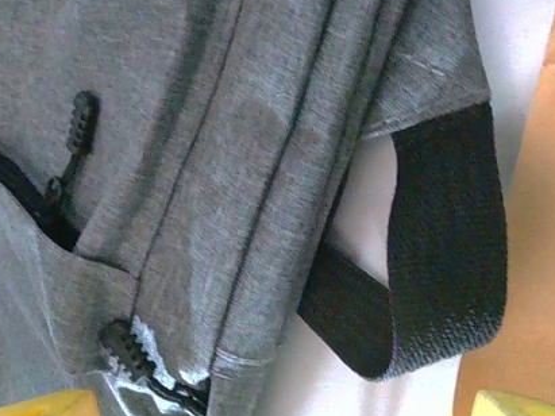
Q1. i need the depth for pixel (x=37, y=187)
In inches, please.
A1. 8.8 inches

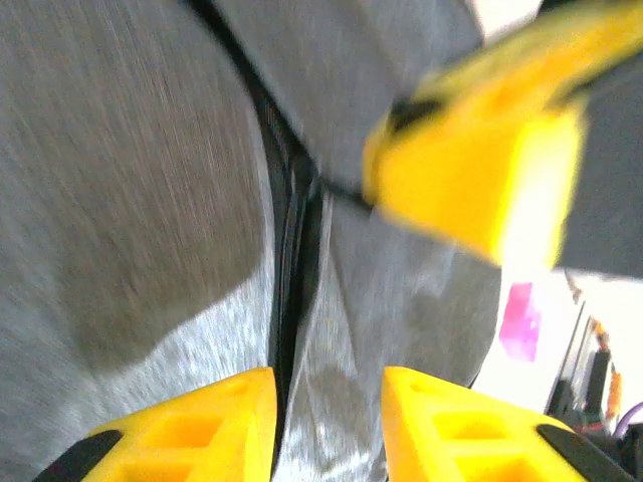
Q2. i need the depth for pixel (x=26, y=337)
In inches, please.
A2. 4.1 inches

